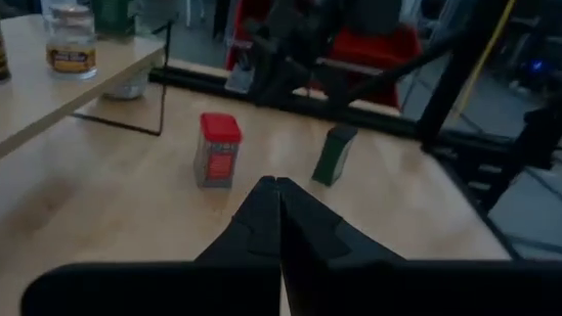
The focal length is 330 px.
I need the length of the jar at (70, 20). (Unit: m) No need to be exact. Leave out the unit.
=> 0.06
